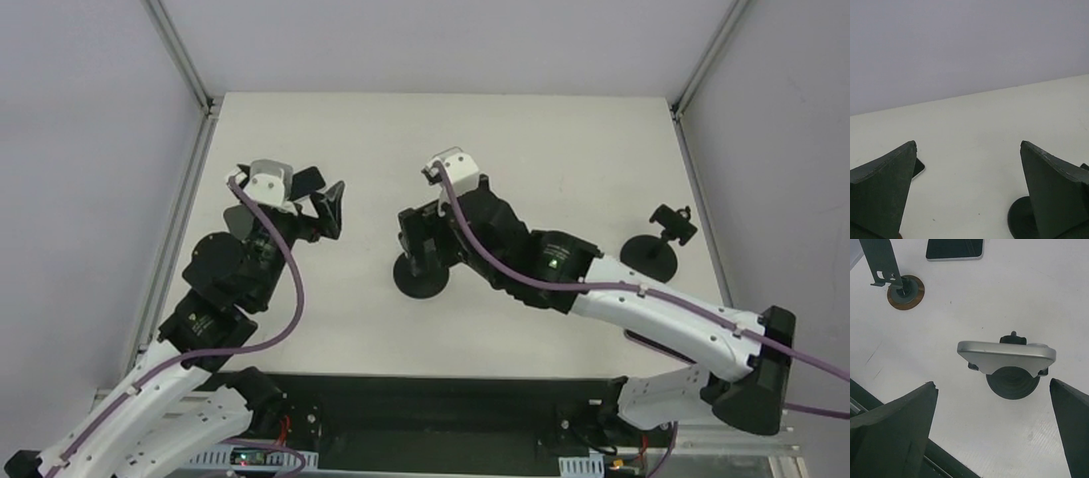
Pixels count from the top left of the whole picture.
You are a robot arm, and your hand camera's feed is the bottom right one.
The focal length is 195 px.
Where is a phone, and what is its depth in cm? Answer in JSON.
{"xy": [954, 248], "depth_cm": 48.5}
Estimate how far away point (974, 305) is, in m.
0.45
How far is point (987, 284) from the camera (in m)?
0.46
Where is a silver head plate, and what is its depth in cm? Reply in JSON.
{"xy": [1006, 354], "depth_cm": 13.6}
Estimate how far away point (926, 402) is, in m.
0.12
